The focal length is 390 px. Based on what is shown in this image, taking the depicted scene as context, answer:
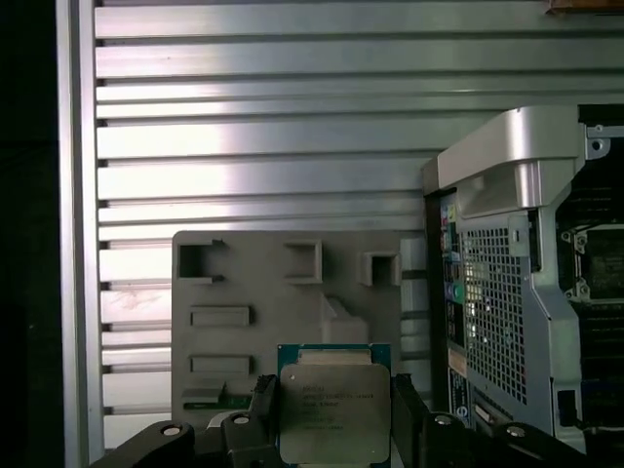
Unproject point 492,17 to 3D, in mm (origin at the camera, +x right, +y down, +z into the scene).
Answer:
(184, -226, 387)

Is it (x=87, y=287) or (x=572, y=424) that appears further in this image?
(x=87, y=287)

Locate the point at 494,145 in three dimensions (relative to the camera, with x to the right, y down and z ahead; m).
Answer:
(0.111, -0.056, 0.231)

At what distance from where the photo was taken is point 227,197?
0.38m

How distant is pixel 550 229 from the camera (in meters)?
0.23

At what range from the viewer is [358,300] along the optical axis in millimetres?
371

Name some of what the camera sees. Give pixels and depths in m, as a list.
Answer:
- cpu (331, 404): 0.148 m
- grey fixture plate (245, 293): 0.367 m

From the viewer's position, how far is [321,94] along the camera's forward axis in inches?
14.97

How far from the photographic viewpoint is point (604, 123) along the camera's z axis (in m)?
0.21

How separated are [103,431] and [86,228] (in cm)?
19.6

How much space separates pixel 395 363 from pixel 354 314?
61 millimetres

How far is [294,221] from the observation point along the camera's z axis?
1.236ft

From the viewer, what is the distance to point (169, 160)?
0.38 metres

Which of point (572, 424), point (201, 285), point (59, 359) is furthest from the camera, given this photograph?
point (59, 359)

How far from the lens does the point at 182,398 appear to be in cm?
34.1

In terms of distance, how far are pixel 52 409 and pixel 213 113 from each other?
1.25 metres

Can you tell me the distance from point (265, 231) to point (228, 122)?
0.11 metres

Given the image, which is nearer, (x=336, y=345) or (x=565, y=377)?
(x=336, y=345)
